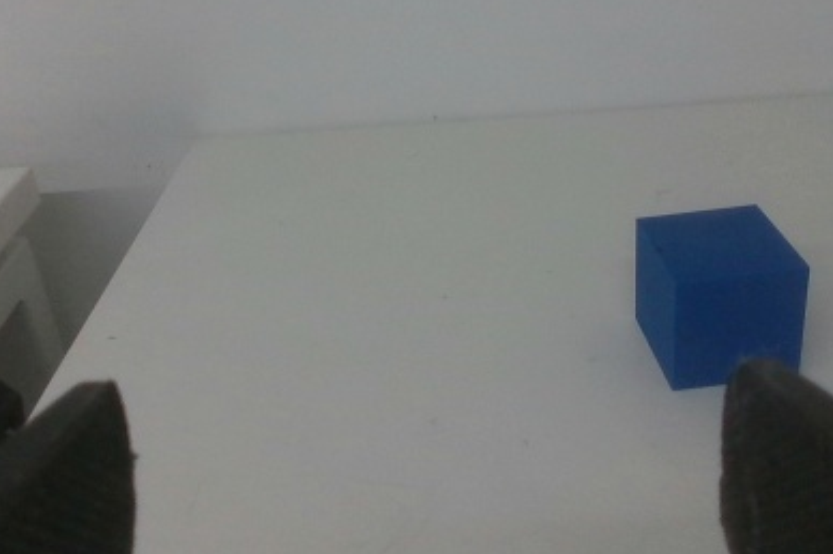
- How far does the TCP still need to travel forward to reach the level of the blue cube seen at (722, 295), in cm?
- about 22.6 cm
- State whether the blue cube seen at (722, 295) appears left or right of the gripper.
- right
